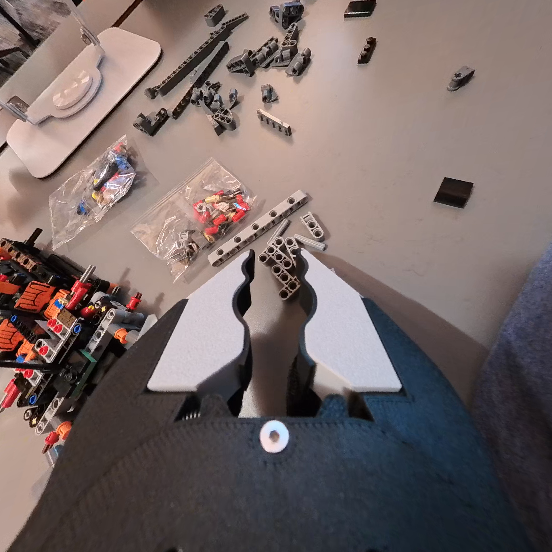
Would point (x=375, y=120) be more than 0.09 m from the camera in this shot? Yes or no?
Yes.
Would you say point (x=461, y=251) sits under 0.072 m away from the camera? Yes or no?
No.
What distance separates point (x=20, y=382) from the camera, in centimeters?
About 15.2 cm from the camera.
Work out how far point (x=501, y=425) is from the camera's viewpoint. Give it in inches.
I'd say 4.2 in.
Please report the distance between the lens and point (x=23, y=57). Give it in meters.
The camera is 2.482 m from point (x=23, y=57).
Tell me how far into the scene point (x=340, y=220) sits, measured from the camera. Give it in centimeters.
Point (x=340, y=220) sits about 16.1 cm away.
